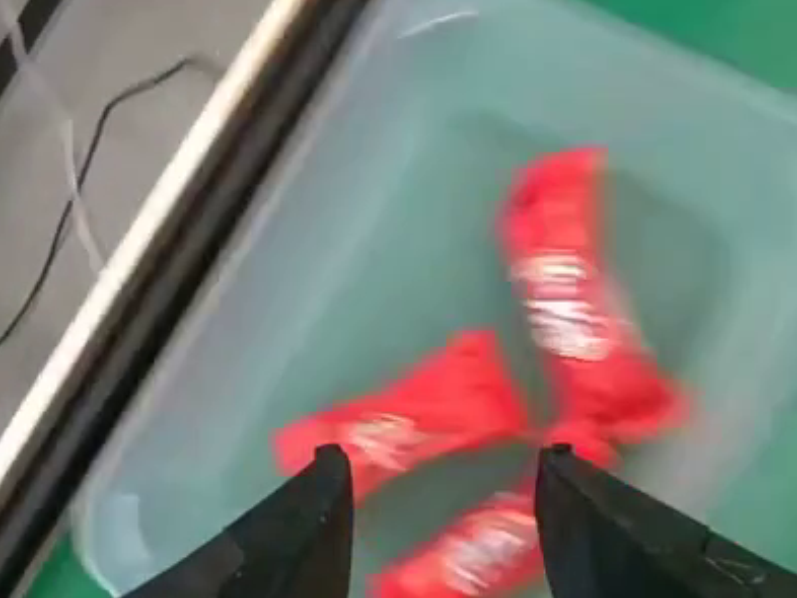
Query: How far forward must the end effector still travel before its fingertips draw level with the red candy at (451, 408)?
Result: 83 mm.
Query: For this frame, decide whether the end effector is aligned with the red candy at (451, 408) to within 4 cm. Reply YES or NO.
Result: YES.
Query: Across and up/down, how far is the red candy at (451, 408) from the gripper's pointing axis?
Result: Right: 9 mm / down: 25 mm.
